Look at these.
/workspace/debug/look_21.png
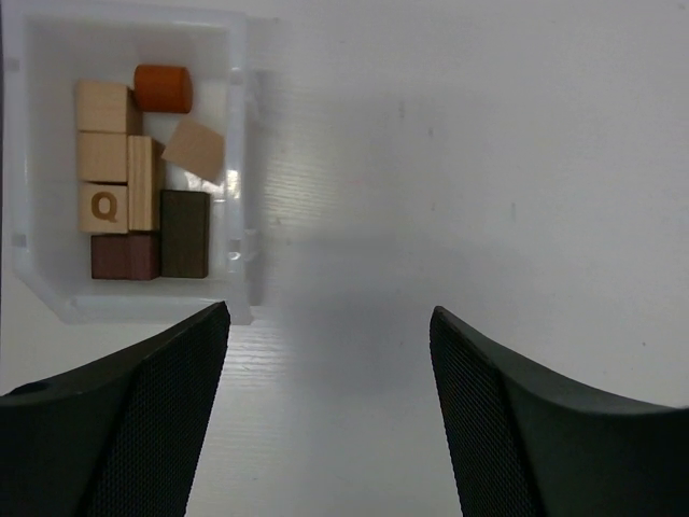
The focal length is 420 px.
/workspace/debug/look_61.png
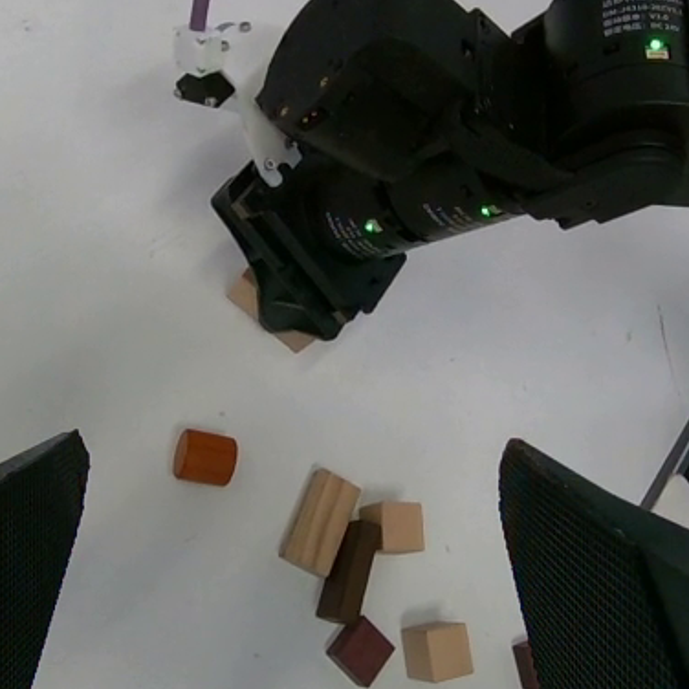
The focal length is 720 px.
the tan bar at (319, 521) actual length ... 6.2 cm.
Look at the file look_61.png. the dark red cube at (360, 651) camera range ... 42.4 cm.
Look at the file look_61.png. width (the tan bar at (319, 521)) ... 3.4 cm.
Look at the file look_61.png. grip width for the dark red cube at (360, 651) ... 3.3 cm.
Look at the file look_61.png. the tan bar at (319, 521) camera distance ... 43.6 cm.
